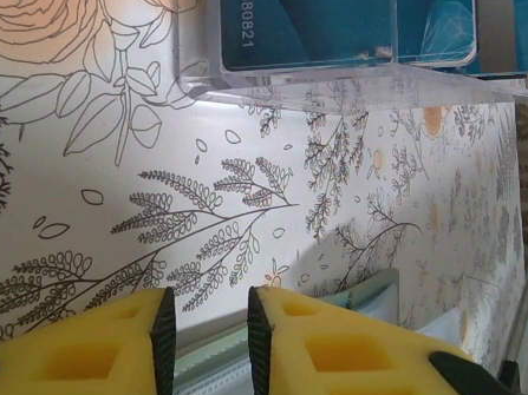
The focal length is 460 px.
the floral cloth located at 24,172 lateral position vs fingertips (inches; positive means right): -1.3
